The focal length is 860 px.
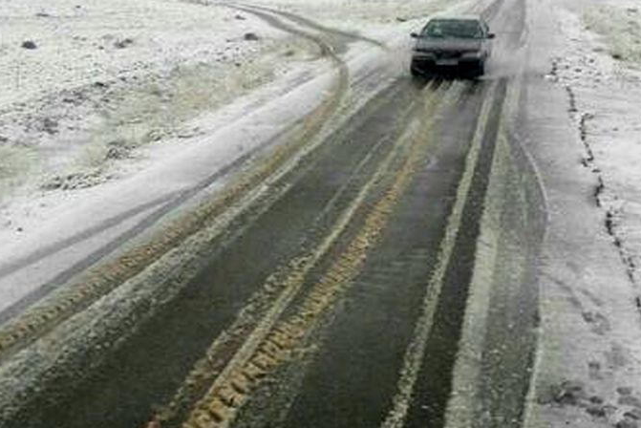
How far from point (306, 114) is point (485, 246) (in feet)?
26.9

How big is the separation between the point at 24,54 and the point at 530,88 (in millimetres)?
14986

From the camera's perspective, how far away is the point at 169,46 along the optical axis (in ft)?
91.3

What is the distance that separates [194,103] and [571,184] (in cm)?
958

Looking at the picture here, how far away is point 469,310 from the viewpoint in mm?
7258

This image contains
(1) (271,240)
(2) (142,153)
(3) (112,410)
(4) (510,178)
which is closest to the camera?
(3) (112,410)

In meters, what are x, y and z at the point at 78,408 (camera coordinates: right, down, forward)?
(-1.62, 1.31, 5.90)

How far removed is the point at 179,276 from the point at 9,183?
17.1 feet

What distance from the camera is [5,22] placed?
34354 millimetres

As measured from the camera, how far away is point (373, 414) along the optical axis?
5677mm

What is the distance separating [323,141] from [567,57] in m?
13.0

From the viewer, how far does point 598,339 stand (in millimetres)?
6673

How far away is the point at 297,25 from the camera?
35362 millimetres

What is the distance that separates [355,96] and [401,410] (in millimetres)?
13063

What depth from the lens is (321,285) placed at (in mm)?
7922

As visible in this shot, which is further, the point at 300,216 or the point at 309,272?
the point at 300,216

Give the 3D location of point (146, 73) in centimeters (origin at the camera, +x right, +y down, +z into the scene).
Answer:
(-436, -355, 2200)

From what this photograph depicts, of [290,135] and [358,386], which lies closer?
[358,386]

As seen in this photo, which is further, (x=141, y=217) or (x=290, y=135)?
(x=290, y=135)

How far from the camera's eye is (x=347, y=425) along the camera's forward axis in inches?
219

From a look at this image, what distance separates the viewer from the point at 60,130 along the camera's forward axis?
1593 cm

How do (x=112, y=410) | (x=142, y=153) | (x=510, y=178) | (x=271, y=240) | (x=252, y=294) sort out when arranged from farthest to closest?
1. (x=142, y=153)
2. (x=510, y=178)
3. (x=271, y=240)
4. (x=252, y=294)
5. (x=112, y=410)

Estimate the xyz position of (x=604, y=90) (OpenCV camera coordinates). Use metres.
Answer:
(6.50, -2.84, 19.24)
